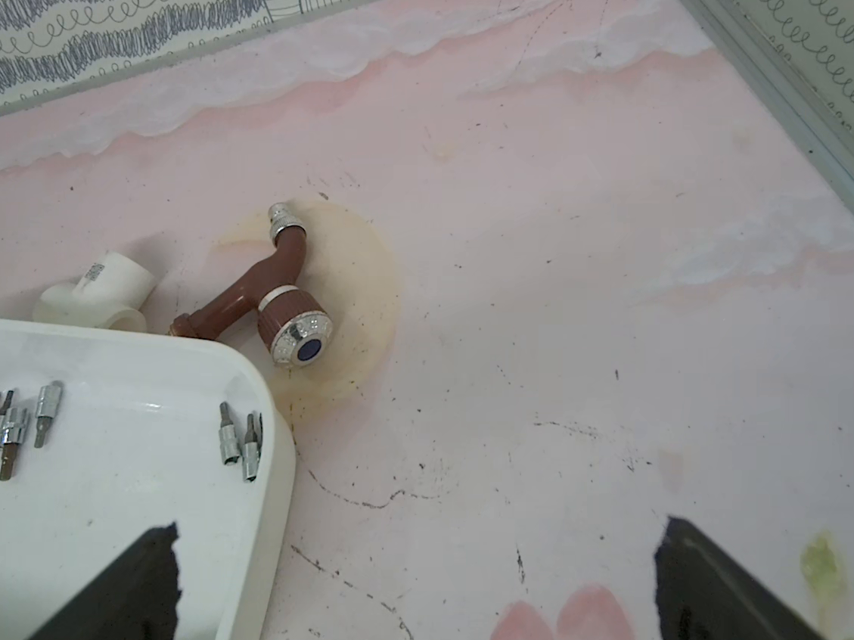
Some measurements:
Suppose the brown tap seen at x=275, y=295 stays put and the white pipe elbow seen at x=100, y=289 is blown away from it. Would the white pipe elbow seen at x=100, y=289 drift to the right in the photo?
No
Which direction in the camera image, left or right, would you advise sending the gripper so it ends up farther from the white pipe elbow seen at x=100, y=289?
Right
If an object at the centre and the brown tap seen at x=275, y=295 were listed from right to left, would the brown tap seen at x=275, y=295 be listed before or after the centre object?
After
